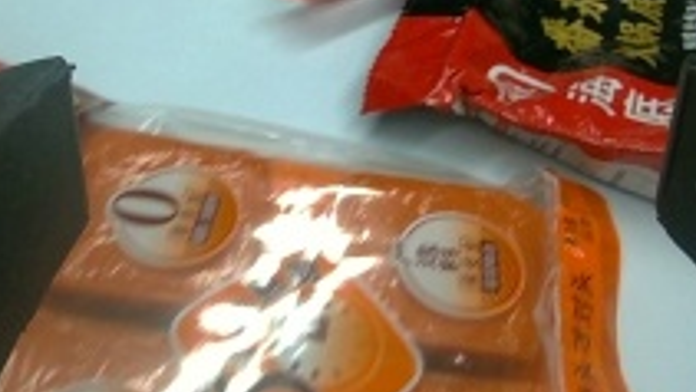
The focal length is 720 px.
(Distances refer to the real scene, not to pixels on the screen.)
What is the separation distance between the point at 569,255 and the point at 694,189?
0.13 m

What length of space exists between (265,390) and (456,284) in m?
0.06

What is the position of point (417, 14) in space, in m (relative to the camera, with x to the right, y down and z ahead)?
(0.027, -0.071, 0.276)

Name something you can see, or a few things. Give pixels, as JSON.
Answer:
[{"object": "orange clear-fronted plastic snack pack", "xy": [291, 337]}]

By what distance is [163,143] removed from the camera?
0.22 meters

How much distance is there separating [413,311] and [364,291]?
0.045 feet

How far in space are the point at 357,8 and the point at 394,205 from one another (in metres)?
0.13

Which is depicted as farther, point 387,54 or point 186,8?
point 186,8

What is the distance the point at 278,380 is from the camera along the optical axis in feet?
0.56

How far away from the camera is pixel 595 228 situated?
0.23 meters

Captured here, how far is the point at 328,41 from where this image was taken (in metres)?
0.29

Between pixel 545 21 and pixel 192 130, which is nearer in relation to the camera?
pixel 192 130

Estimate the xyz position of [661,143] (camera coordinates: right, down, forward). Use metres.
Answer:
(0.102, -0.018, 0.236)

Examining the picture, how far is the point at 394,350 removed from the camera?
181 mm

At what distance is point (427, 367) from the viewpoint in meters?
0.18

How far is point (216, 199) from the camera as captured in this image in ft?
0.67

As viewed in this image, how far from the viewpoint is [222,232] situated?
19.8 cm

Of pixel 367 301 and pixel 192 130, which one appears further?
pixel 192 130
